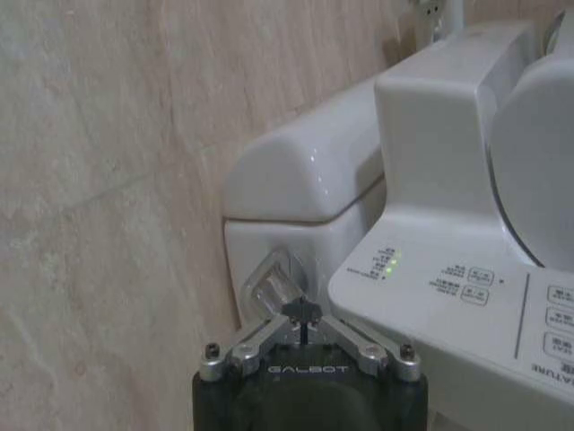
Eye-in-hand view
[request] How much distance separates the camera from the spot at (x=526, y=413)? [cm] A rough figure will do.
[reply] 13 centimeters
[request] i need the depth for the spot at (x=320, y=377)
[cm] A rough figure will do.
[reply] 12 centimeters
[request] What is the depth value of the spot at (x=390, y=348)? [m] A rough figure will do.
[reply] 0.13 meters
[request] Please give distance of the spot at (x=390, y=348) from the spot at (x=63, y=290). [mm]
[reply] 238 millimeters
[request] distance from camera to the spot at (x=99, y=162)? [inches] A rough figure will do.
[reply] 10 inches
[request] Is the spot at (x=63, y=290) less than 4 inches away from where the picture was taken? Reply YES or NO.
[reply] NO
